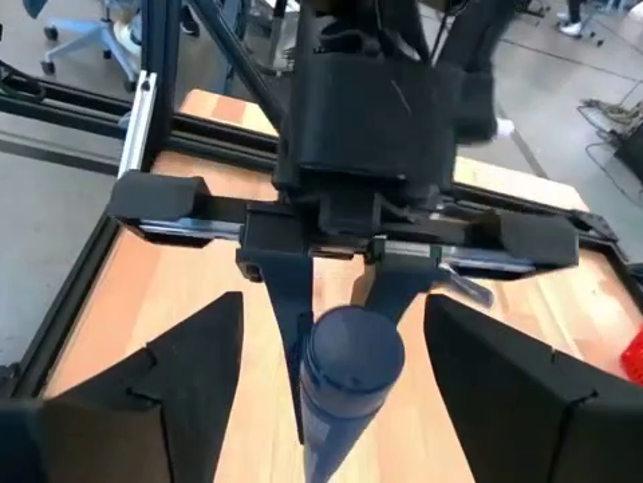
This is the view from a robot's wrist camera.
For this image, determine the depth of point <409, 340>. -> 48.6 cm.
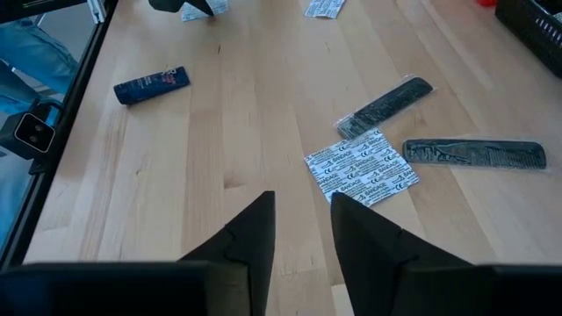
For this image, determine the depth of point <383, 197>. -> 28.0 cm.
